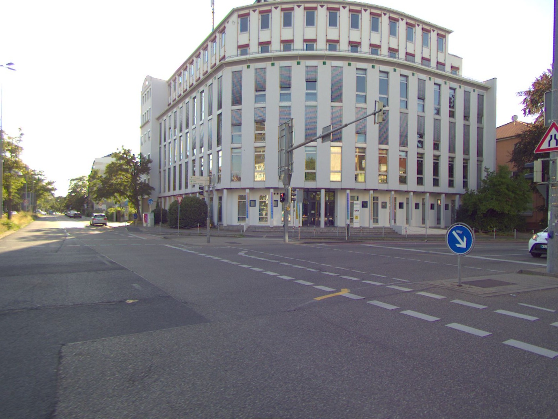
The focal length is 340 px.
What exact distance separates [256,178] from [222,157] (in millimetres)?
4065

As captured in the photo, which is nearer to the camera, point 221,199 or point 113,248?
point 113,248

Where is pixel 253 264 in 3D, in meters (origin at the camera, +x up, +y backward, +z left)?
(-1.51, -9.77, 0.73)

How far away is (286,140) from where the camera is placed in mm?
20152

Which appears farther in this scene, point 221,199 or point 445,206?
point 445,206

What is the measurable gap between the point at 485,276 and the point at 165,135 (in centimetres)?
4768

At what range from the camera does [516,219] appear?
40514 millimetres

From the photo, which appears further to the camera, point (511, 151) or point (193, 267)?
point (511, 151)

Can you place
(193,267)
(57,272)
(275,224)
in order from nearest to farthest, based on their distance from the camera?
1. (57,272)
2. (193,267)
3. (275,224)

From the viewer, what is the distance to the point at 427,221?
3837 centimetres

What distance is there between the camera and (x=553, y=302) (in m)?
6.24

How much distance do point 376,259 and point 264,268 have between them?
4550mm

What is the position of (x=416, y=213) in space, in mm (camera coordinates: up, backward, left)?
(-409, -37607, -14819)

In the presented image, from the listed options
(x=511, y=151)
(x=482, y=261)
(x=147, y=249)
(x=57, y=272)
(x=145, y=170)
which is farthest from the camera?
(x=145, y=170)

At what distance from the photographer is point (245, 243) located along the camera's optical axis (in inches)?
696

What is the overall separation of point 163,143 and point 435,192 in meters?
37.8

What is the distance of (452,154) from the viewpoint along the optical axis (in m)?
38.1

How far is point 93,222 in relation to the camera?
43494 millimetres

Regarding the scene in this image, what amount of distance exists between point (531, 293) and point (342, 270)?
4.03 m

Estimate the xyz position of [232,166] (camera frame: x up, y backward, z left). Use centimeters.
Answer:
(415, -3430, 465)

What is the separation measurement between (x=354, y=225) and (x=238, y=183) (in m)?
11.8

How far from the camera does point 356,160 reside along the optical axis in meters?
41.0

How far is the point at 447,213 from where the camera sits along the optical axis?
40064 mm
